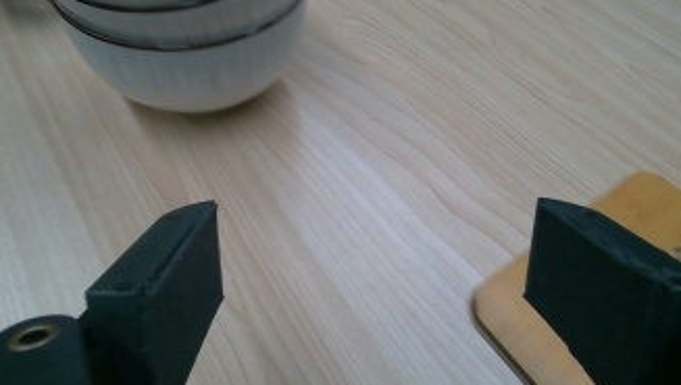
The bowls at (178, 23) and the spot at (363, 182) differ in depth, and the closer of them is the bowls at (178, 23).
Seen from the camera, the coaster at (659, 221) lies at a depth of 22.0 centimetres.
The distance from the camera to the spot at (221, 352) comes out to 16.9 centimetres.
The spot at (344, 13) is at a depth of 30.7 centimetres.
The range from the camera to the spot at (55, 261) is 18.5 centimetres.
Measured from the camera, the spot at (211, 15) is 16.7 centimetres away.
